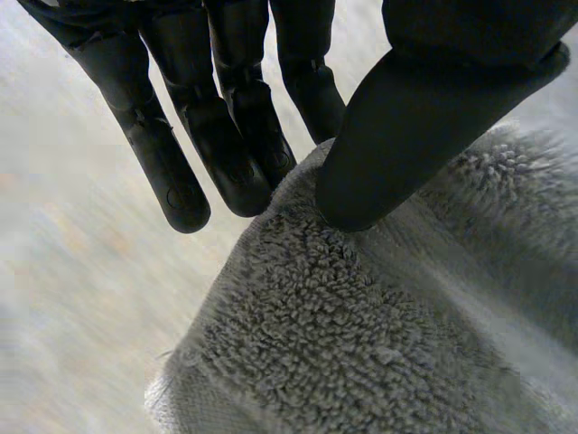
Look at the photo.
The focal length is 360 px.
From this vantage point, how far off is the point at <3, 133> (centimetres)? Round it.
58
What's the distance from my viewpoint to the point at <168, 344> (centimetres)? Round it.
61
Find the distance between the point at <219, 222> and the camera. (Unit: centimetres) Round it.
66
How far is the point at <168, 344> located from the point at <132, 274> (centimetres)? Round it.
14
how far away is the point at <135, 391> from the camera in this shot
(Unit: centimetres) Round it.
59
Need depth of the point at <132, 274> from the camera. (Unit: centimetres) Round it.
61
